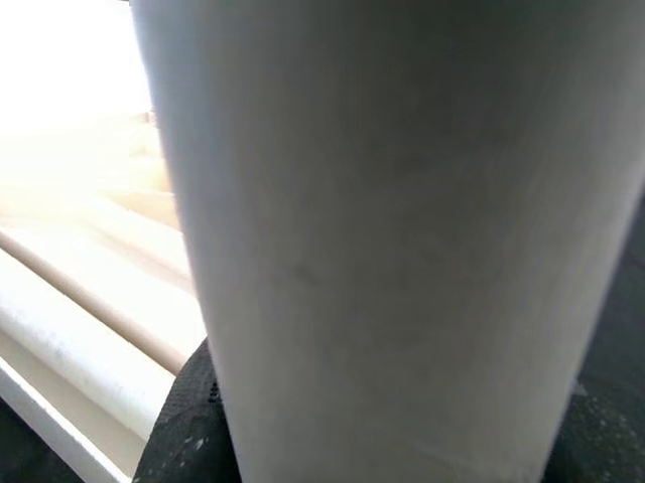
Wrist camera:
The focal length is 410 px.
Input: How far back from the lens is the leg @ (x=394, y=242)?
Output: 4.8cm
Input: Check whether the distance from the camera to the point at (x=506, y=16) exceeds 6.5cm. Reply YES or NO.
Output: NO
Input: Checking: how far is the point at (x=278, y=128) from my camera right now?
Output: 4.6cm
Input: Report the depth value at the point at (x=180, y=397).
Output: 6.6cm
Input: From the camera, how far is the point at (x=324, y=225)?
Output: 4.9cm
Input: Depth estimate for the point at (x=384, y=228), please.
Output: 4.7cm
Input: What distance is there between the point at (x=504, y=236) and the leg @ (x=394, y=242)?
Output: 1.3cm
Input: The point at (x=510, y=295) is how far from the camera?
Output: 5.1cm
